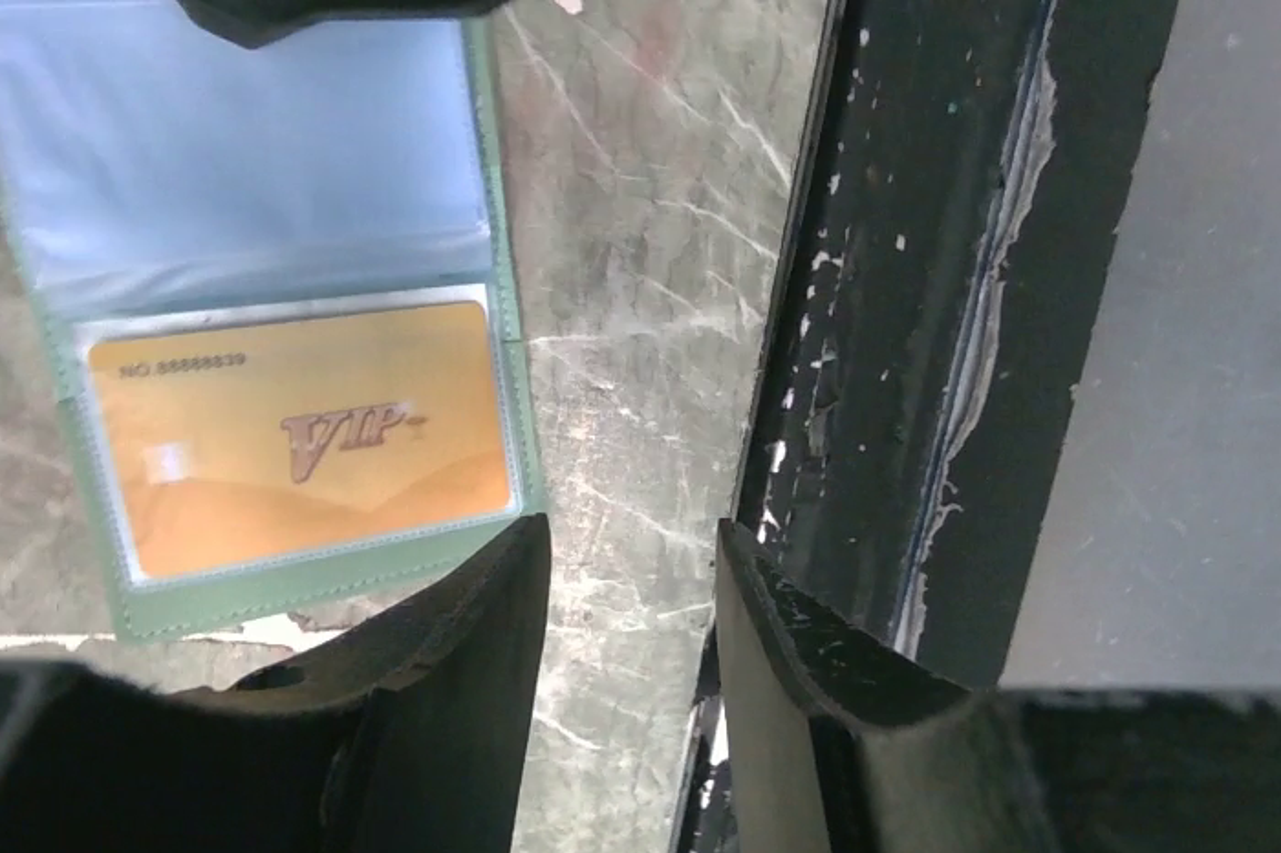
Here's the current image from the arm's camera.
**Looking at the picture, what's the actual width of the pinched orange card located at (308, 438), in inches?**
Something like 2.2 inches.

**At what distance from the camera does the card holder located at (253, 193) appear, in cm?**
17.4 centimetres.

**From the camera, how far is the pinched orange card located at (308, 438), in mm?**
187 millimetres.

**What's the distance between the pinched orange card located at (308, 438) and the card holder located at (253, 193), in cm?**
They're about 5.6 centimetres apart.

